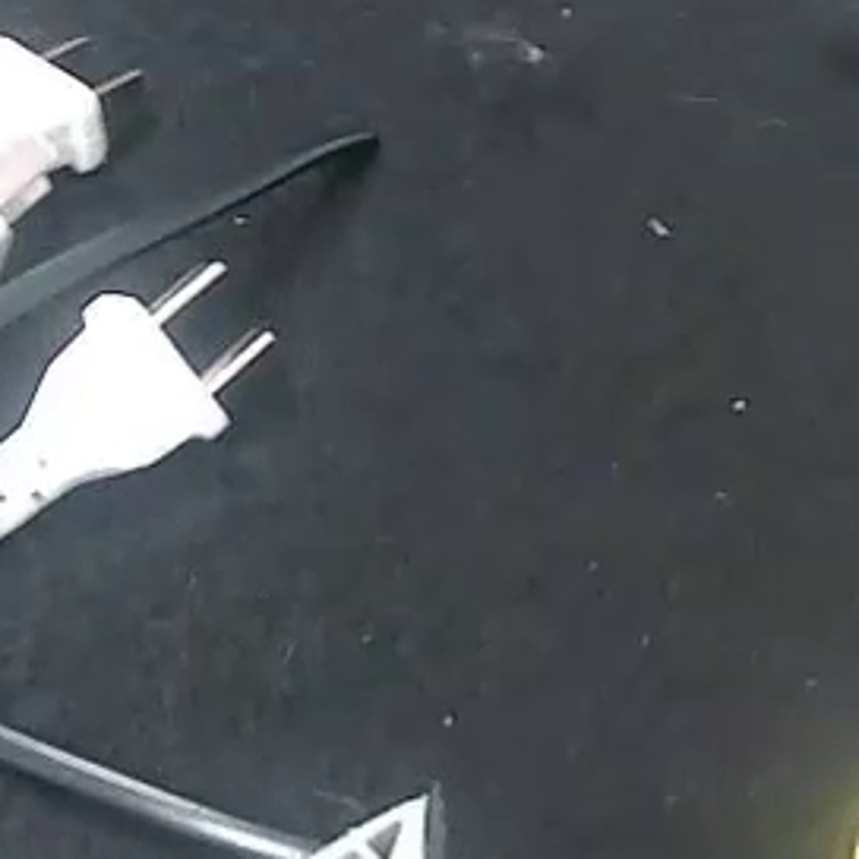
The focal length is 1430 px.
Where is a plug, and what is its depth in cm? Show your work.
Position in the image: (121, 399)
Edges: (66, 346), (128, 470)
Apparent span = sqrt((128 - 66)^2 + (470 - 346)^2) = 139 px
Physical span: about 2.0 cm
Distance = focal length * physical span / apparent span = 1430 * 2.0 / 139 = 20.6 cm
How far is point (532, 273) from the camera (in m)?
0.262
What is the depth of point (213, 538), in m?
0.219
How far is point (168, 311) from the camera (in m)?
0.239
